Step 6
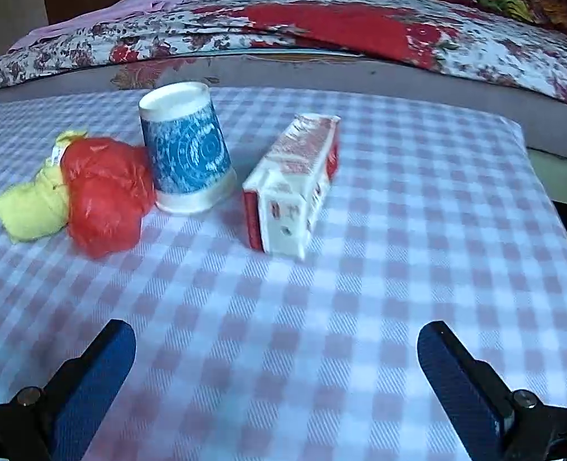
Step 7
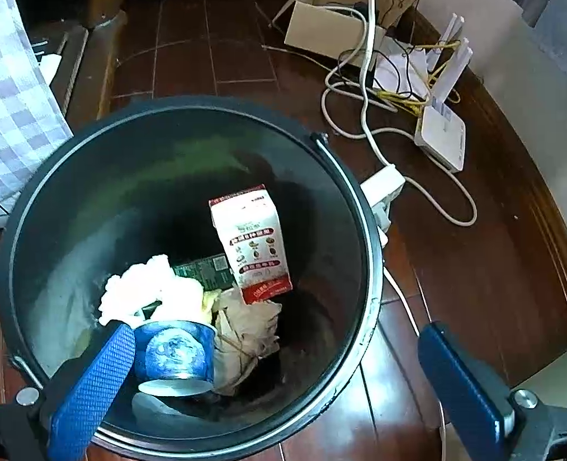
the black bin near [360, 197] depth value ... 22 cm
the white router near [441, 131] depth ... 57 cm
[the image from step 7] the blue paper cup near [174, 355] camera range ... 26 cm
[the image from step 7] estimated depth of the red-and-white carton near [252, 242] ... 29 cm
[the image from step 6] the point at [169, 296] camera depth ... 20 cm
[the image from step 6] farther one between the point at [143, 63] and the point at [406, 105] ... The point at [143, 63]
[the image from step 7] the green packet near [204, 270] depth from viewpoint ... 38 cm
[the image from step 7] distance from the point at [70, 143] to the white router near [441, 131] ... 59 cm
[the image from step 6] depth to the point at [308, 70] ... 46 cm
